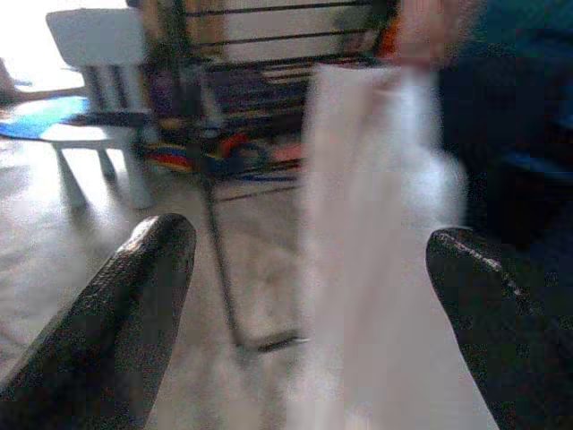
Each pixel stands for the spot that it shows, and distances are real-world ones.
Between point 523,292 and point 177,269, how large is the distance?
0.237ft

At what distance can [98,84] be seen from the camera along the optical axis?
1276 mm

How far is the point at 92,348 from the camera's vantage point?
0.055 m

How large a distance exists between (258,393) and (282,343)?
13.0 centimetres

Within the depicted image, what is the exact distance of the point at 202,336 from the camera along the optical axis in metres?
0.932

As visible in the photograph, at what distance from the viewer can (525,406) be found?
0.064 meters

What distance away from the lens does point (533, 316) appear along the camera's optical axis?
2.47 inches

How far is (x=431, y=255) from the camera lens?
4.00 inches

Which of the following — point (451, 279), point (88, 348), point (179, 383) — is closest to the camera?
point (88, 348)

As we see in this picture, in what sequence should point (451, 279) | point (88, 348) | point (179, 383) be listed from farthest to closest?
point (179, 383) → point (451, 279) → point (88, 348)

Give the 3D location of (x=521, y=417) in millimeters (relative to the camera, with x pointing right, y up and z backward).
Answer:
(41, -36, -65)

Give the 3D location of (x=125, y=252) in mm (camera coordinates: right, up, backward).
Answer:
(-34, -8, -75)

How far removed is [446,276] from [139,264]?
7.3 cm

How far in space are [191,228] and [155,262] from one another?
0.086ft

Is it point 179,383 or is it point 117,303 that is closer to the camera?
point 117,303

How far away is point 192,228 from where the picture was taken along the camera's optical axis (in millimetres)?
100

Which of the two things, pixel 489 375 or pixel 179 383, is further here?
pixel 179 383

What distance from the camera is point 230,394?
2.767ft

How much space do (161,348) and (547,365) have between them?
0.230 feet

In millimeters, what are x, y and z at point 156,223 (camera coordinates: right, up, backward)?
(-32, -2, -88)

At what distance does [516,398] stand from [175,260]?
7.4cm

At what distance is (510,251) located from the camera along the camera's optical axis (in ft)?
0.261
